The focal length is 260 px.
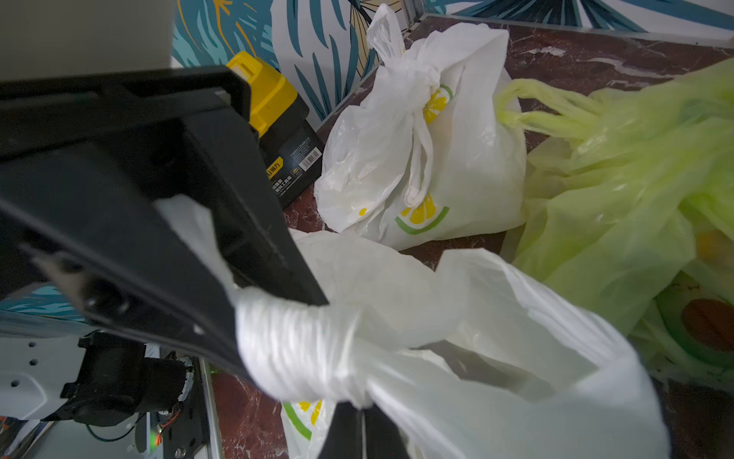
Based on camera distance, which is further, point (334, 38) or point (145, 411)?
point (334, 38)

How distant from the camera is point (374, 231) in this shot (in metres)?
0.332

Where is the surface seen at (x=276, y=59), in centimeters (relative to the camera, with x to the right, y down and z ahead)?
(-16.8, -31.0, 51.6)

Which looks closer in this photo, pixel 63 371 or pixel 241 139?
pixel 241 139

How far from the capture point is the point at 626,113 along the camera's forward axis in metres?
0.156

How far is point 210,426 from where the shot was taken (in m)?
0.351

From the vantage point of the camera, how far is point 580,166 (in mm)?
178

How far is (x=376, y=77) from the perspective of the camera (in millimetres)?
291

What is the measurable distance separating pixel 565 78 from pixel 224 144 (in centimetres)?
42.8

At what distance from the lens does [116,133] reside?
7.0cm

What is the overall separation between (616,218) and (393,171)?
197 millimetres

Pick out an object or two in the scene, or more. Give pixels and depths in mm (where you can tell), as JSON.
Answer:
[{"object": "knot", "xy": [417, 103], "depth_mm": 276}, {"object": "thick white rope", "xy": [294, 350]}]

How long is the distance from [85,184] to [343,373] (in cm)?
7.6

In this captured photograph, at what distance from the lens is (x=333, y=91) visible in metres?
0.614

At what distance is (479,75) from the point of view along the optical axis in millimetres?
227

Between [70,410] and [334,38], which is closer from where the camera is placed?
[70,410]

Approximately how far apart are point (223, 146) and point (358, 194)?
0.239m

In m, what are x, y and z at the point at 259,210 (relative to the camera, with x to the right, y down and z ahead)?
(-0.033, -0.005, 0.085)
